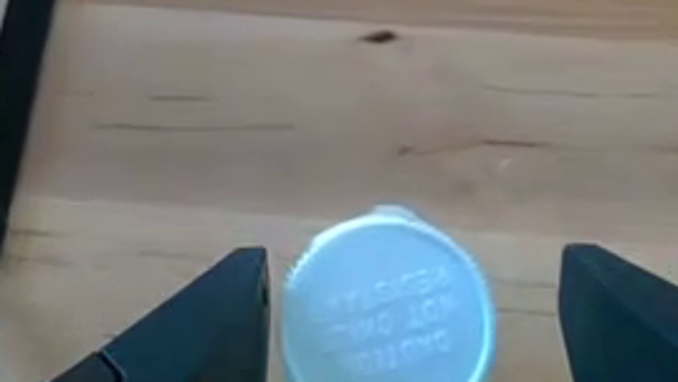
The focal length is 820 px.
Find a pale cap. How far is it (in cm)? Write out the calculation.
Position in the image: (388, 325)
Opposite edges: (284, 326), (494, 326)
Size in pixels = 494 - 284 = 210 px
Physical size ≈ 2.5 cm
Depth = focal length * physical size / size in pixels = 820 * 2.5 / 210 = 9.8 cm
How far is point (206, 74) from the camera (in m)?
0.18
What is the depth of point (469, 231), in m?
0.17
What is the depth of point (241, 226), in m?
0.17
